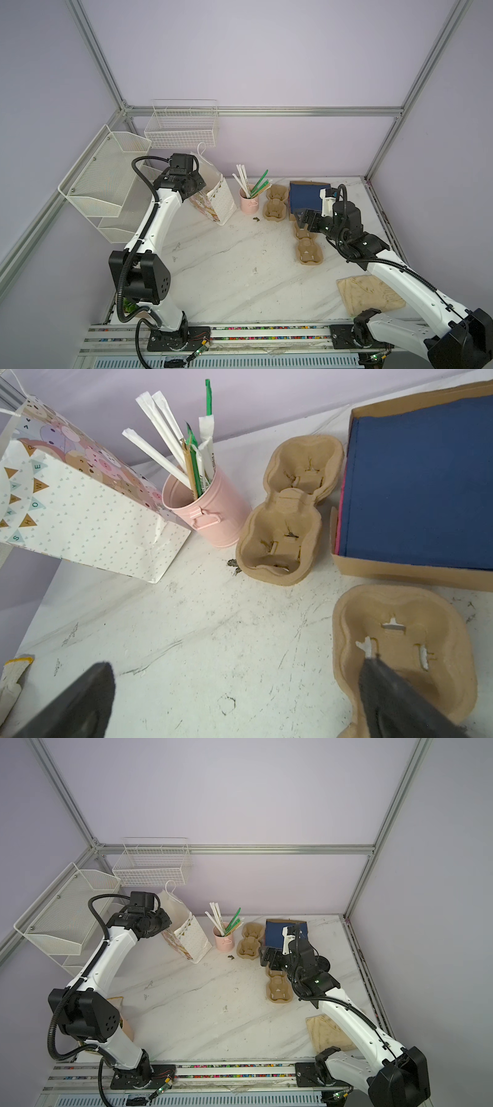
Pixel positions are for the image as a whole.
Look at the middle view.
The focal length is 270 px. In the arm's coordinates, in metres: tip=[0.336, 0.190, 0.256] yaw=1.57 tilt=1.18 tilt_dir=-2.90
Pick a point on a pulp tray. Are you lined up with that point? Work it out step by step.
Pulp tray: at (444, 621)
Going straight down, the gripper lands at: (353, 712)
Offset right in the image ≈ 0.096 m
Offset up in the image ≈ 0.057 m
Image right, in the arm's axes = (cos(yaw), sin(yaw)) = (cos(1.57), sin(1.57)) = (0.001, 1.000)
Image up, in the arm's axes = (-sin(yaw), cos(yaw)) = (-1.000, 0.001)
Move = offset right × image right + offset up × image up = 0.096 × (0.001, 1.000) + 0.057 × (-1.000, 0.001) = (-0.057, 0.096) m
Goal = tip + move = (0.336, 0.190) + (-0.057, 0.096) = (0.279, 0.286) m
Distance to move = √((-0.057)² + 0.096²) = 0.112 m
Lined up (within 0.02 m)? 0.112 ≥ 0.02, so no
